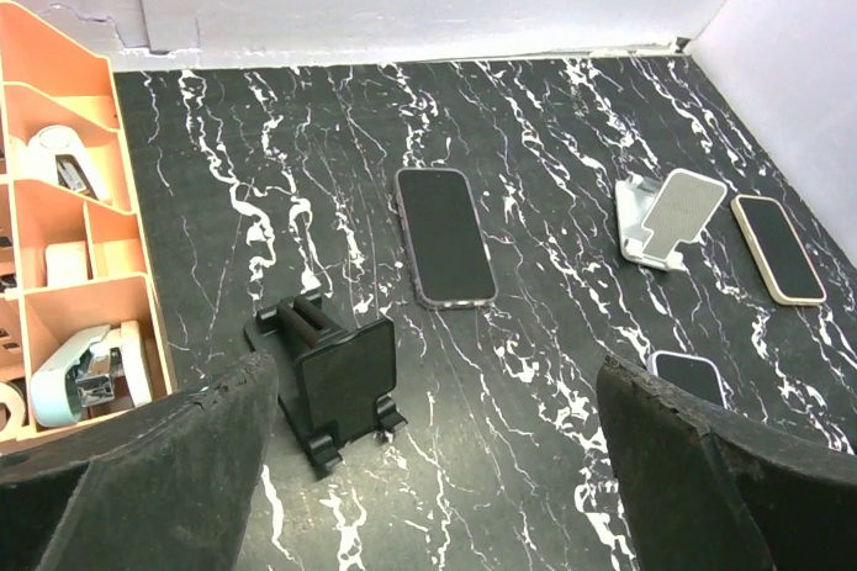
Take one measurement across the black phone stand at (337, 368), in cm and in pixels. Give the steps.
Real span ≈ 11.4 cm
Endpoints: (300, 294), (370, 432)
Apparent span = √((370 - 300)² + (432 - 294)²) = 155 px
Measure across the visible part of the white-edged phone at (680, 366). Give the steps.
Real span ≈ 7.6 cm
Endpoints: (653, 353), (722, 387)
Apparent span = √((722 - 653)² + (387 - 353)²) = 77 px
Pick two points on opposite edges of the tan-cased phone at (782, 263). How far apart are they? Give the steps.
Real span ≈ 15.7 cm
Endpoints: (748, 194), (804, 306)
Apparent span = √((804 - 748)² + (306 - 194)²) = 125 px
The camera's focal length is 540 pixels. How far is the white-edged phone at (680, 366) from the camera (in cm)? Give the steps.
Distance from the camera = focal length × real span / apparent span = 540 × 7.6 / 77 = 53.3 cm
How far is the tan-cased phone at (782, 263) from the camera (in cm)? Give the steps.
Distance from the camera = focal length × real span / apparent span = 540 × 15.7 / 125 = 67.8 cm
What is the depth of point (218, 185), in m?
0.461
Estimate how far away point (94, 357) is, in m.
0.301
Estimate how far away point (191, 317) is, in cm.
39.9
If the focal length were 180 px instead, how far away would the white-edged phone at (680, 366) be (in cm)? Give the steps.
Distance from the camera = focal length × real span / apparent span = 180 × 7.6 / 77 = 17.8 cm
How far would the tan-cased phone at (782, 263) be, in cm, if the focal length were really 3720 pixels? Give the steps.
Distance from the camera = focal length × real span / apparent span = 3720 × 15.7 / 125 = 467.2 cm
